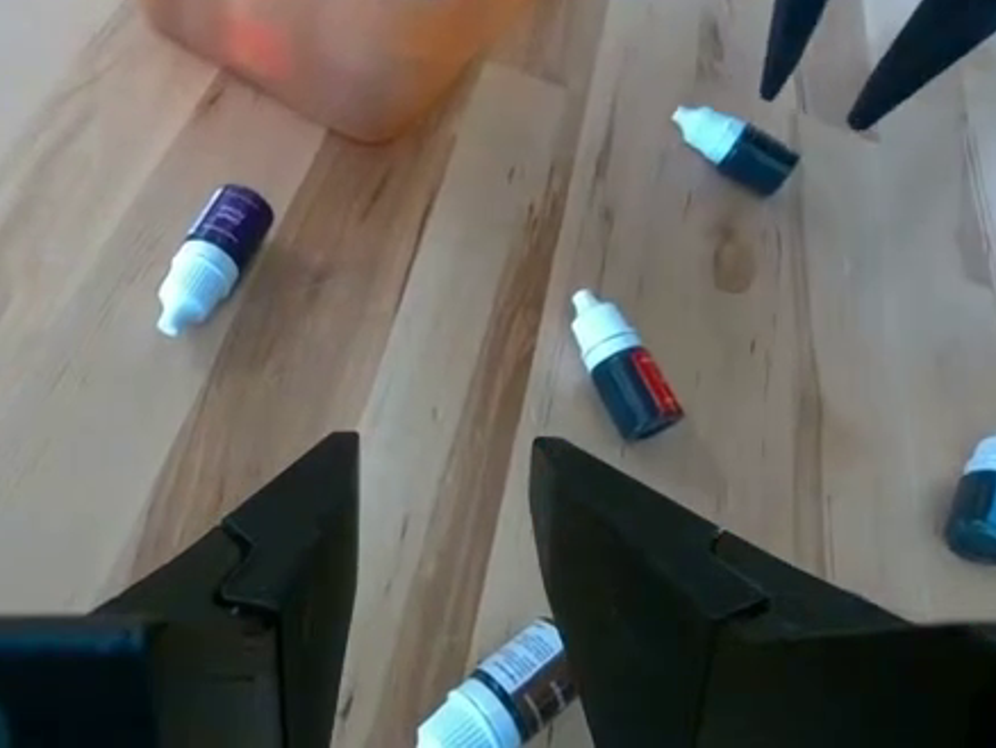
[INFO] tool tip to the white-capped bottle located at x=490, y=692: 8 cm
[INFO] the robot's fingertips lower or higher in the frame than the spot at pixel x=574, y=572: higher
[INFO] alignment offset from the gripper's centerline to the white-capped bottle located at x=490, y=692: 1 cm to the right / 7 cm down
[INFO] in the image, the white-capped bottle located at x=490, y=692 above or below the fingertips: below
